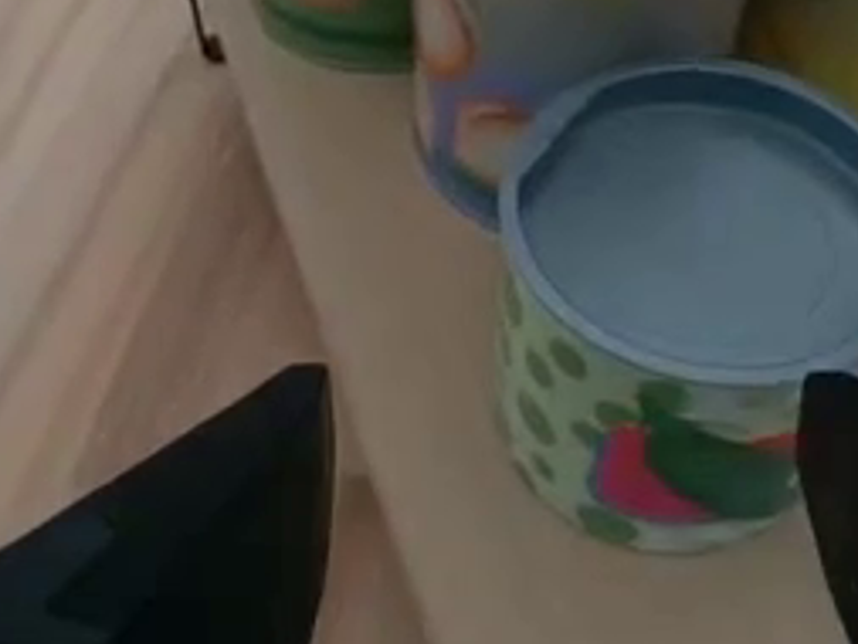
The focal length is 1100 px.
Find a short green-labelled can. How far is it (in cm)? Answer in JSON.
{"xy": [703, 299], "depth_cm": 16.5}
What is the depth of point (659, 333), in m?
0.16
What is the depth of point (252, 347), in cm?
26.9
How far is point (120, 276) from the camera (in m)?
0.28
